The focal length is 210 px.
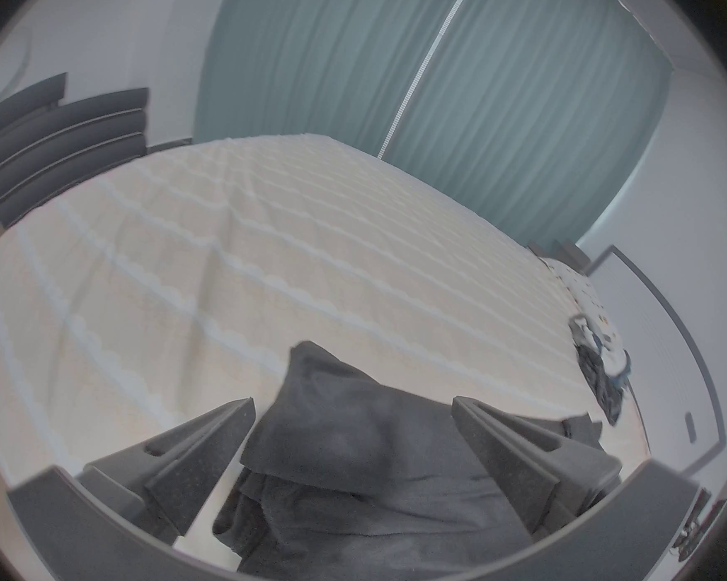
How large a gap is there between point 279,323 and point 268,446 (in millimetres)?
104

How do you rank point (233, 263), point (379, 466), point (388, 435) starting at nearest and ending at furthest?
point (379, 466), point (388, 435), point (233, 263)

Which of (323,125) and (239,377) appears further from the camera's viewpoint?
(323,125)

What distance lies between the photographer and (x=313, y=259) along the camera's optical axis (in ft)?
0.855

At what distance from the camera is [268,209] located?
30.1 centimetres

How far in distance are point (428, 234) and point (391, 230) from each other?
129 mm

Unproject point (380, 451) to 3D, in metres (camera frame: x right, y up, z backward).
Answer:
(0.014, -0.117, -0.133)

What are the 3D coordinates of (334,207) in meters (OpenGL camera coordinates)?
(-0.054, 0.158, -0.390)

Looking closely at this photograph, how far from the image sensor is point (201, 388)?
0.387 feet

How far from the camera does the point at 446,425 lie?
0.550 feet

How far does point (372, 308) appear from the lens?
24.6cm

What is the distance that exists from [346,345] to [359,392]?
0.162 ft

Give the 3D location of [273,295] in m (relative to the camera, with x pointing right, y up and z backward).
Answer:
(-0.089, -0.004, -0.202)

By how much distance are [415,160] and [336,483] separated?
163.1 centimetres

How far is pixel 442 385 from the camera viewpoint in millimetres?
210

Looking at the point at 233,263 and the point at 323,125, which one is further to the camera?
the point at 323,125

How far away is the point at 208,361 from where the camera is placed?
0.437 ft

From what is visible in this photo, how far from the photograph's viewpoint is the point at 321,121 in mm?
1276

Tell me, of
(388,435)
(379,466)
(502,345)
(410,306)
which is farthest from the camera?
(502,345)

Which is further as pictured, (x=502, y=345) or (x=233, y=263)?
(x=502, y=345)

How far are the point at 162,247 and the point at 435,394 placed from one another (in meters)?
0.331

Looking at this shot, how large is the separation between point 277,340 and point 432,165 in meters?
1.565

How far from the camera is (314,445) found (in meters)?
0.118
